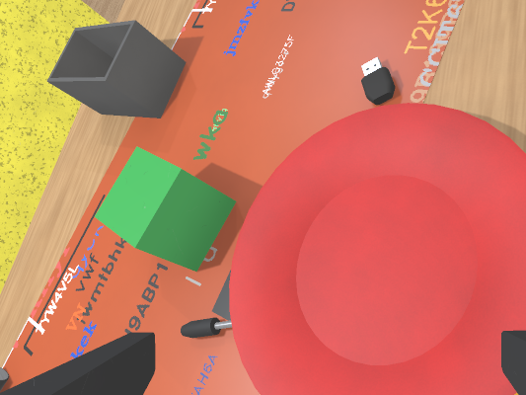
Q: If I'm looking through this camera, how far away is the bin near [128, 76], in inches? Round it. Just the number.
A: 16
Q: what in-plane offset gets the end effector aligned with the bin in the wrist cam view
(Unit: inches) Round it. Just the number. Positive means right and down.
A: [-6, -5]
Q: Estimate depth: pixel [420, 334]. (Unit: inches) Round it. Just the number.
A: 9
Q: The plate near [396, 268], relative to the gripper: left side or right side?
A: right
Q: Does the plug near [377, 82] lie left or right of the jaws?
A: right
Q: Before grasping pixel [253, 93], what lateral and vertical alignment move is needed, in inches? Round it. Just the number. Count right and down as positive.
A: [-2, -4]
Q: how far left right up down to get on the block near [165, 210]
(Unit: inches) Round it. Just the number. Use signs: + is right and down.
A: [-4, -1]
